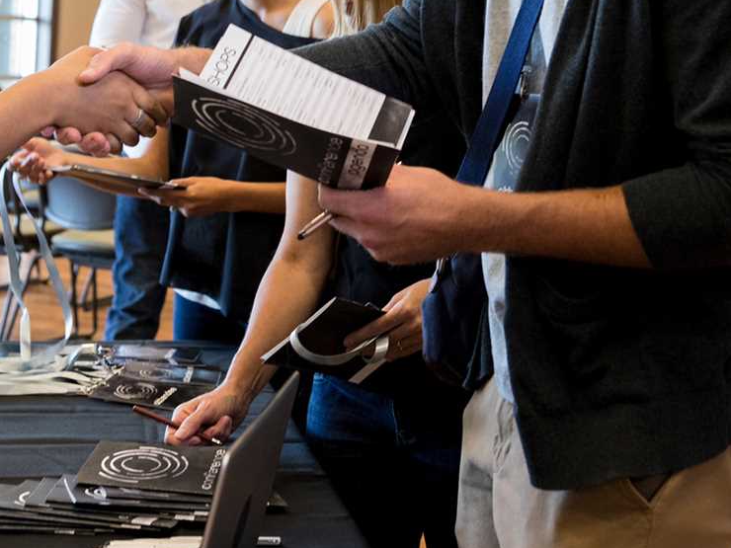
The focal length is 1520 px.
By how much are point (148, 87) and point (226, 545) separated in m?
0.71

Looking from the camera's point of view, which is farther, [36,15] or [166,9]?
[36,15]

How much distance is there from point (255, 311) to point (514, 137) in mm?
751

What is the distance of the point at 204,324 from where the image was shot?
9.72ft

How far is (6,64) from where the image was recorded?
38.6 feet

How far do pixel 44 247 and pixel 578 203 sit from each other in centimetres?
239

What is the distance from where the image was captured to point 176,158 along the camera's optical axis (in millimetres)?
3024

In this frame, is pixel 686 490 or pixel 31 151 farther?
pixel 31 151

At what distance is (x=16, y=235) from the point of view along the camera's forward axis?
6.10m

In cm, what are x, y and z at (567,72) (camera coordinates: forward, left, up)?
(135, -17, 17)

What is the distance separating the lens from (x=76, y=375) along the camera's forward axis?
2.18 m

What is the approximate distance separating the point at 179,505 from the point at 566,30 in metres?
0.60

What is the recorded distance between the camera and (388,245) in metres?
1.36

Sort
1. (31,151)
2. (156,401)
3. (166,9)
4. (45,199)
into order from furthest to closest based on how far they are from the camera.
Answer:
(45,199) > (166,9) > (31,151) > (156,401)

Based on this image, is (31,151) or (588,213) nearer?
(588,213)

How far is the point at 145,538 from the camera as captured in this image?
1.47m

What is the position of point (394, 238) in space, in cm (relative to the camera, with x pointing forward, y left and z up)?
(134, -2, 3)

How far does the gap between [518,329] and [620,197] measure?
0.16m

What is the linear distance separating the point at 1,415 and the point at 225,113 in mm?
868

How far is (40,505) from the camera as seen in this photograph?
1.52 m

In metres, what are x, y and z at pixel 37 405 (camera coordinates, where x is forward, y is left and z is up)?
(2.03, 0.44, -0.18)

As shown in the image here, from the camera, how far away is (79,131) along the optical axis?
1565 millimetres

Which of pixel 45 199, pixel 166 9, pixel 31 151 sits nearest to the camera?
pixel 31 151
